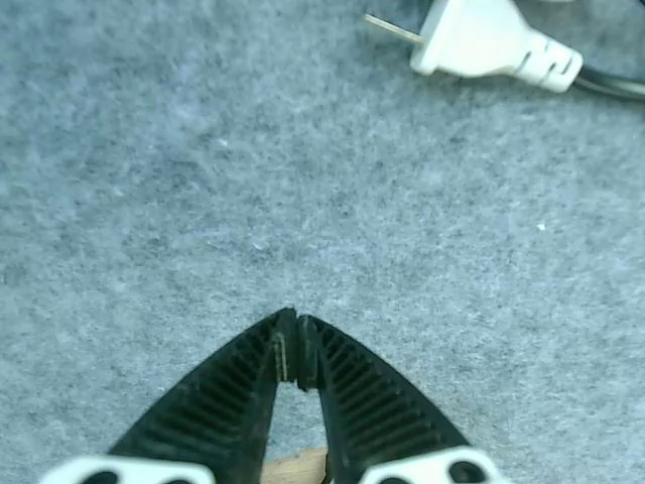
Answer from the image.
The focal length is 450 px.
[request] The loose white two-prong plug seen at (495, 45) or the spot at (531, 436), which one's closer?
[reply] loose white two-prong plug seen at (495, 45)
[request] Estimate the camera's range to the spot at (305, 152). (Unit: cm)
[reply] 12.5
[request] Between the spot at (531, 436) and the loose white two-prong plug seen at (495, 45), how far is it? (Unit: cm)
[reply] 14.3
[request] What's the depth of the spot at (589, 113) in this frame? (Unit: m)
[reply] 0.119
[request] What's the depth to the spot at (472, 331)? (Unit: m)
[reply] 0.152
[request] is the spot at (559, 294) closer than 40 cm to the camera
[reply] Yes
